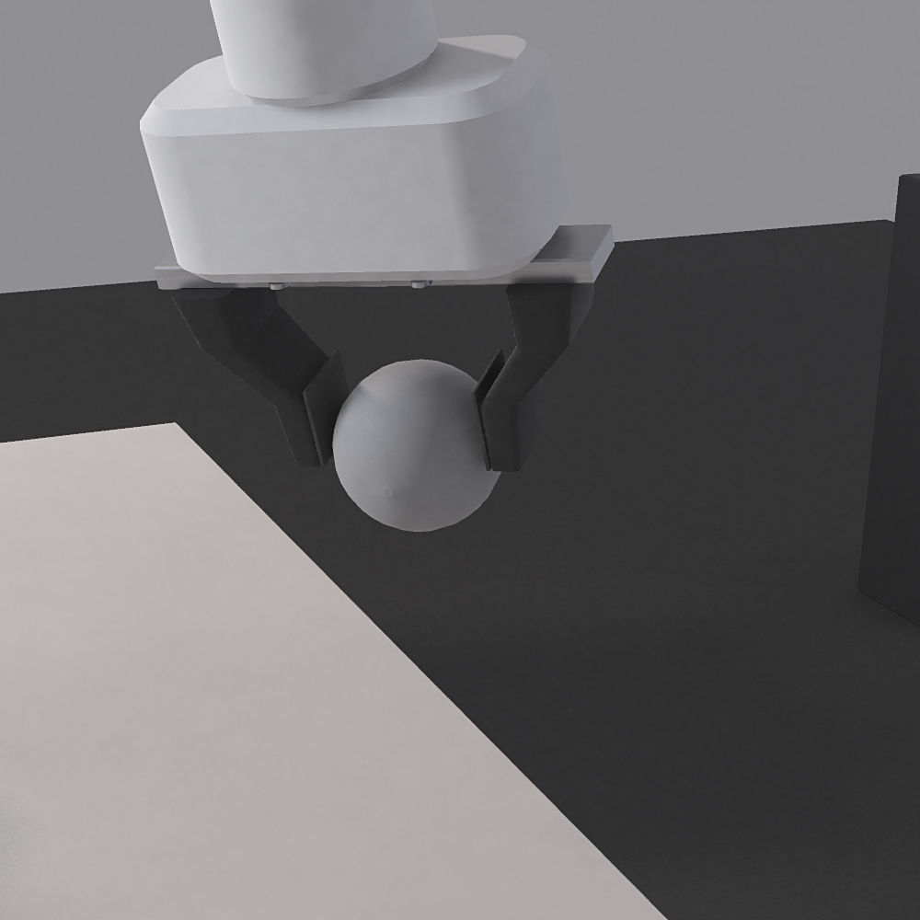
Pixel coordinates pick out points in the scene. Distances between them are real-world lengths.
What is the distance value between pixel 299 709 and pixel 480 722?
1976 mm

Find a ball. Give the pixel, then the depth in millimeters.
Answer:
[412,446], 412 millimeters

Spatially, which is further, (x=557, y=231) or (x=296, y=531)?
(x=296, y=531)

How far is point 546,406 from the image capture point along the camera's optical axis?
13.577 feet

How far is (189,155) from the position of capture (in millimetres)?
382

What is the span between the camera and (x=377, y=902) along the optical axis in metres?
0.58

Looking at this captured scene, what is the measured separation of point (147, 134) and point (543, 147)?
8.5 centimetres

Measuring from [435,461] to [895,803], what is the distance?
85.90 inches

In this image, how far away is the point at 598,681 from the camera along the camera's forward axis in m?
2.79

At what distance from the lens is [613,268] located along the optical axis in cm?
548.0

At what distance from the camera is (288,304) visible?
4985 millimetres

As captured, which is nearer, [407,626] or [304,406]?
[304,406]

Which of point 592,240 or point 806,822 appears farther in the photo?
point 806,822

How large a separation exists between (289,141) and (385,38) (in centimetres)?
3.0

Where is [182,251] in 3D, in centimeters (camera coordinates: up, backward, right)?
(4.6, -39.9, -6.2)

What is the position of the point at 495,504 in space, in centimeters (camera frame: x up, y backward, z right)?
(-8.8, -352.3, 7.0)

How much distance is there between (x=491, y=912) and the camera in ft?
1.88

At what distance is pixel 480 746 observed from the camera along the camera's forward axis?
0.68 meters
